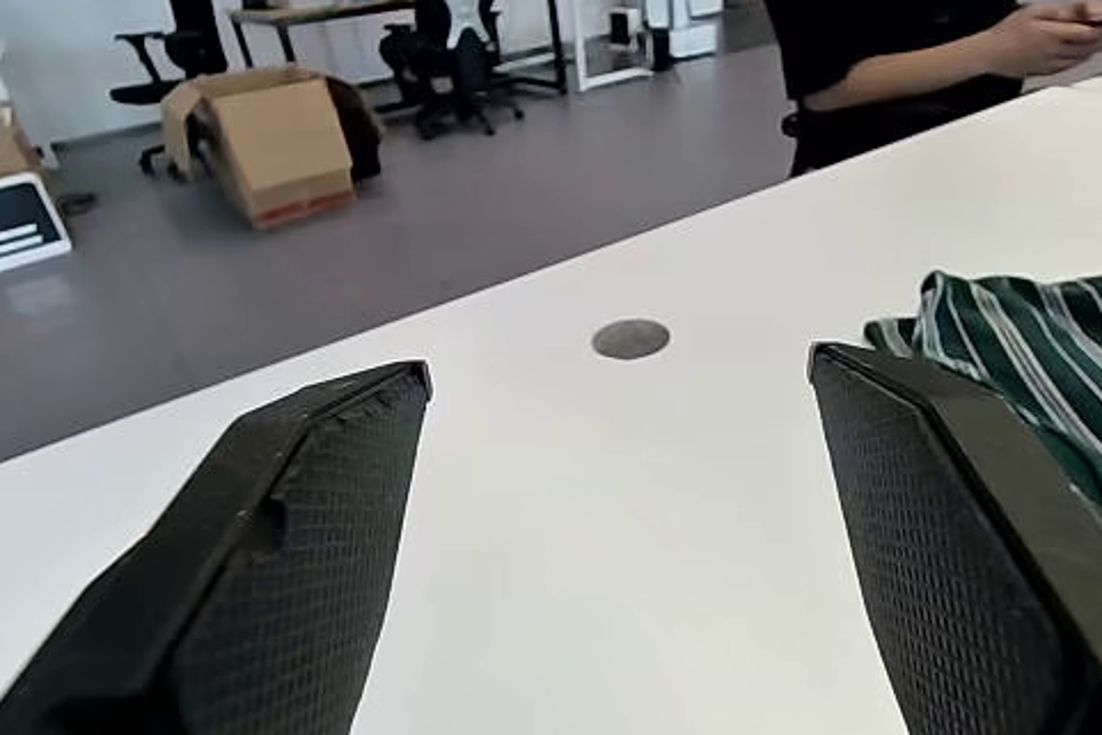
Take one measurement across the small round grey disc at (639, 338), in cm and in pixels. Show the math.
Actual size ~ 5.5 cm
Edge pixels: (589, 344), (669, 335)
Size in the image = sqrt((669 - 589)**2 + (344 - 335)**2) = 81 px
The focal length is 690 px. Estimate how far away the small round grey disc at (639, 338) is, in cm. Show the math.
Distance from the camera = focal length * actual size / size in the image = 690 * 5.5 / 81 = 46.9 cm
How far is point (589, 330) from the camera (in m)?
0.490
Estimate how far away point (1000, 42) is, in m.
0.920
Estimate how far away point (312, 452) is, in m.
0.069
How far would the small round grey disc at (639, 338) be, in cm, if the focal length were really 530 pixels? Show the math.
Distance from the camera = focal length * actual size / size in the image = 530 * 5.5 / 81 = 36.0 cm
